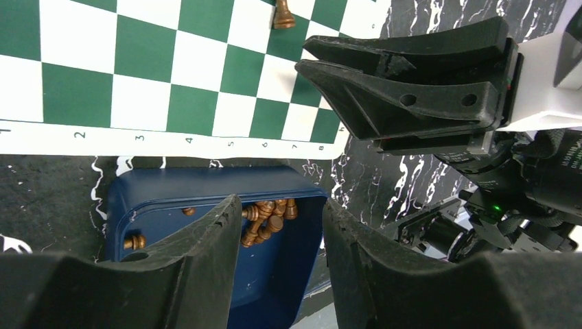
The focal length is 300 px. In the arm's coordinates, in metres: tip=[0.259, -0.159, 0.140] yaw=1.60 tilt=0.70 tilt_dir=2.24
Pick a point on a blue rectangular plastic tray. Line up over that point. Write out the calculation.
Blue rectangular plastic tray: pixel (150, 192)
Spot straight below the gripper: (196, 130)
Offset right in the image ~ -0.048 m
Offset up in the image ~ -0.024 m
Image right, in the arm's axes = (cos(yaw), sin(yaw)) = (cos(1.60), sin(1.60)) = (-0.029, 1.000)
Image up, in the arm's axes = (-sin(yaw), cos(yaw)) = (-1.000, -0.029)
Move = offset right * image right + offset up * image up = -0.048 * (-0.029, 1.000) + (-0.024) * (-1.000, -0.029) = (0.025, -0.047) m
New position = tip + move = (0.259, -0.159) + (0.025, -0.047) = (0.284, -0.206) m
Distance to move = sqrt(0.025**2 + (-0.047)**2) = 0.053 m
Lined up already (within 0.02 m)? 0.053 >= 0.02, so no
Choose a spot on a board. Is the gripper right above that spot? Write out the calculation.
Board: pixel (154, 78)
Spot straight below the gripper: (196, 130)
Offset right in the image ~ -0.024 m
Offset up in the image ~ 0.044 m
Image right, in the arm's axes = (cos(yaw), sin(yaw)) = (cos(1.60), sin(1.60)) = (-0.029, 1.000)
Image up, in the arm's axes = (-sin(yaw), cos(yaw)) = (-1.000, -0.029)
Move = offset right * image right + offset up * image up = -0.024 * (-0.029, 1.000) + 0.044 * (-1.000, -0.029) = (-0.043, -0.025) m
New position = tip + move = (0.259, -0.159) + (-0.043, -0.025) = (0.216, -0.184) m
Distance to move = sqrt((-0.043)**2 + (-0.025)**2) = 0.050 m
Lined up (within 0.02 m)? 0.050 >= 0.02, so no
